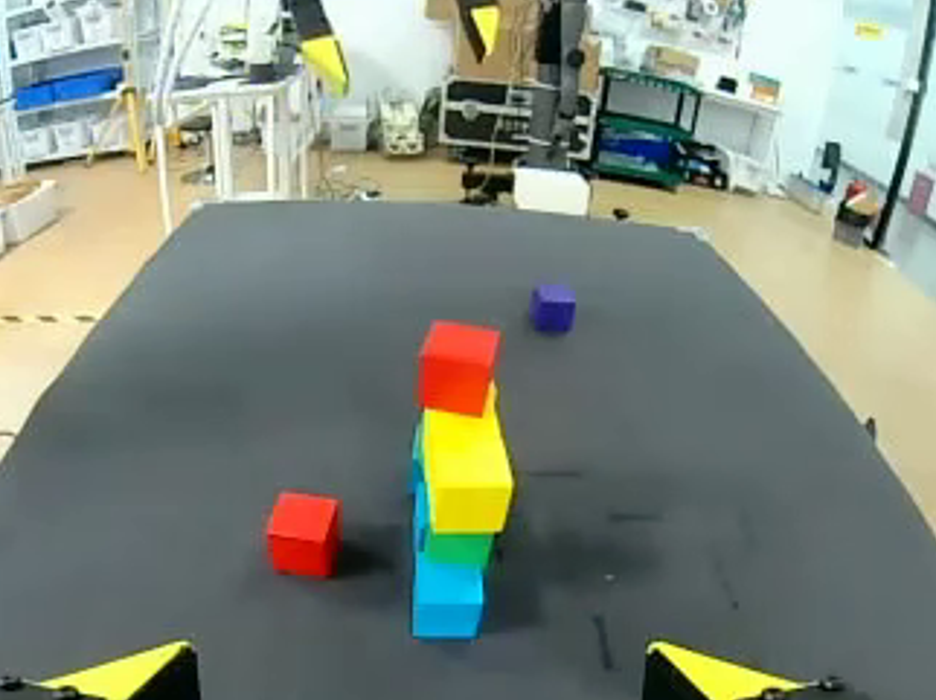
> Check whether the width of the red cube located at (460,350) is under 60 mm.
yes
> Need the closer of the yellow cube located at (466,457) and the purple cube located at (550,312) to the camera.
the yellow cube
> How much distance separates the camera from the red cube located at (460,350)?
262 mm
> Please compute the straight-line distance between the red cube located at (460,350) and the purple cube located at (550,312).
270 mm
